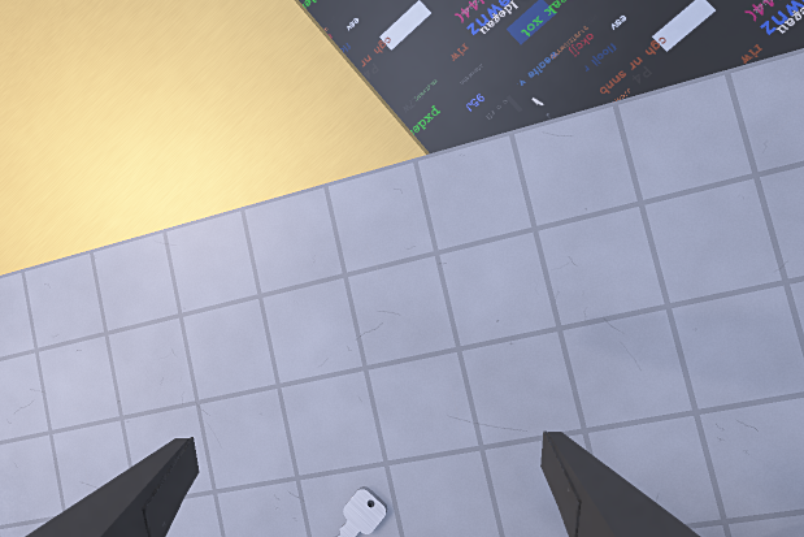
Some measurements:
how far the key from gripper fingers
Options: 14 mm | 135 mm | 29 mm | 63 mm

135 mm

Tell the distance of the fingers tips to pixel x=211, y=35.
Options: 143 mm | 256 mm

256 mm

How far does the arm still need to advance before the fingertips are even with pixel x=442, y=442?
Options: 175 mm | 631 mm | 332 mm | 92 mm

92 mm

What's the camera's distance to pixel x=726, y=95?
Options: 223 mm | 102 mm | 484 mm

223 mm

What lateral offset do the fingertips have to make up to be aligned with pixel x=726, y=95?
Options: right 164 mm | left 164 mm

right 164 mm

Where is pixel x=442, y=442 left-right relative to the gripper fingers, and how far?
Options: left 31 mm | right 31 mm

right 31 mm

